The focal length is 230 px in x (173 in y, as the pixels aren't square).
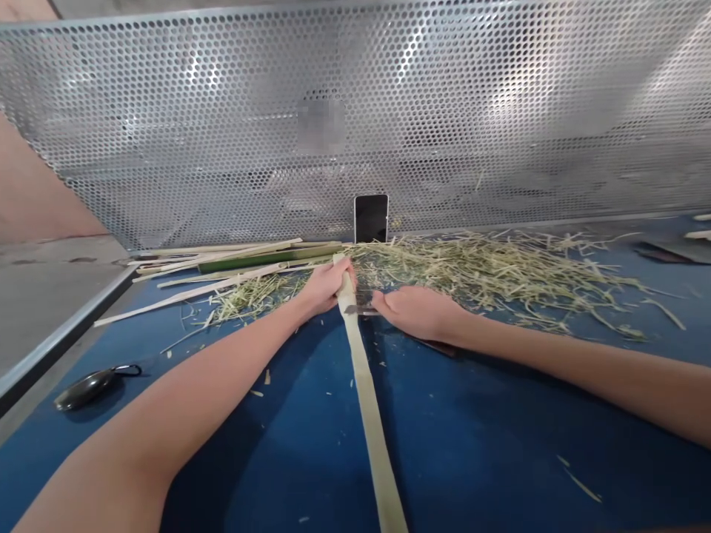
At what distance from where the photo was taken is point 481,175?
0.863m

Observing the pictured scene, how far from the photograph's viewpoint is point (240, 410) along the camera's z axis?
24.0cm

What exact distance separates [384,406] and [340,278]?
0.223m

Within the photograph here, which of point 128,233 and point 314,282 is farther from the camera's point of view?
point 128,233

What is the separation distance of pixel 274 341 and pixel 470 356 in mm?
255

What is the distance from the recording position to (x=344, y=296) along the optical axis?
36.3 cm

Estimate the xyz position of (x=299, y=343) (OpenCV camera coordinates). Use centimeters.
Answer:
(-8.3, 15.2, 32.8)

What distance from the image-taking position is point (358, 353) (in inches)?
11.60

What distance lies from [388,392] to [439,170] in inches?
33.02

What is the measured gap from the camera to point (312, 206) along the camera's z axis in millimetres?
720

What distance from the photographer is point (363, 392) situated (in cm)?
26.0

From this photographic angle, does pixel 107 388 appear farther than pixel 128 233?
No

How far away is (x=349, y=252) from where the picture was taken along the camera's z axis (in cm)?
56.8

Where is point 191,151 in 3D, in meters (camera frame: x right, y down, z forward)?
(-0.399, -0.380, 0.492)

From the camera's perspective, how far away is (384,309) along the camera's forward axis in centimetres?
33.8

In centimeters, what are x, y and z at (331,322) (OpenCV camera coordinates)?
(-4.1, 12.1, 37.0)

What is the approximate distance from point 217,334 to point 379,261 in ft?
1.259

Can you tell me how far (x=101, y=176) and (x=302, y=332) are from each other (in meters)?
0.613

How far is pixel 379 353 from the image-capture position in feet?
1.083

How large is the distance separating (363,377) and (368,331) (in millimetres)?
102
